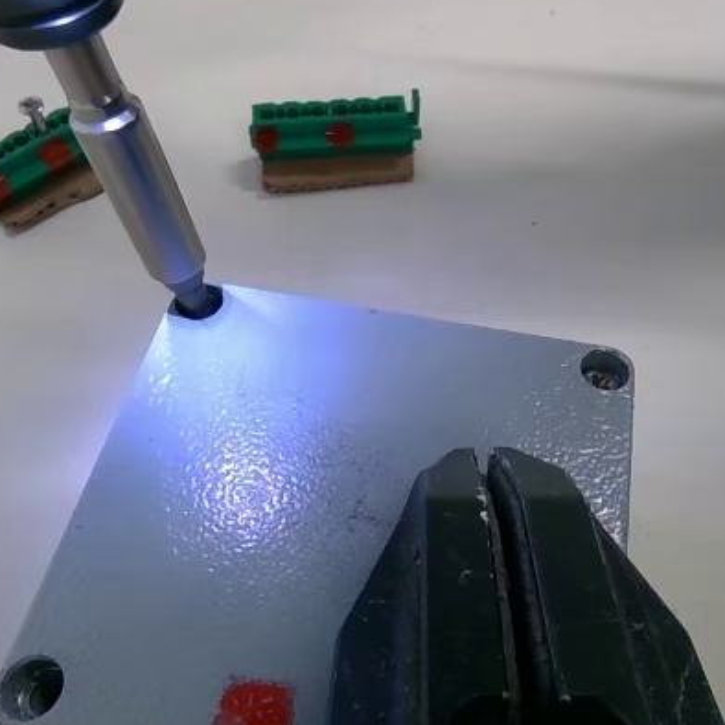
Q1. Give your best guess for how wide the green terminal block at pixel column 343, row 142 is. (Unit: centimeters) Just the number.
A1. 2.3

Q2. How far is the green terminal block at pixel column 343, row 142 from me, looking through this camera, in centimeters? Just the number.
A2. 20.2

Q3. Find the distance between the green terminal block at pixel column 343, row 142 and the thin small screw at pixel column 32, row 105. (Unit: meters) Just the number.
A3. 0.090

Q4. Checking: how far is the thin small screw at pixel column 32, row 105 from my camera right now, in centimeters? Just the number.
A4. 20.4

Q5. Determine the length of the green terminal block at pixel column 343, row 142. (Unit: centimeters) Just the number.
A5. 4.6

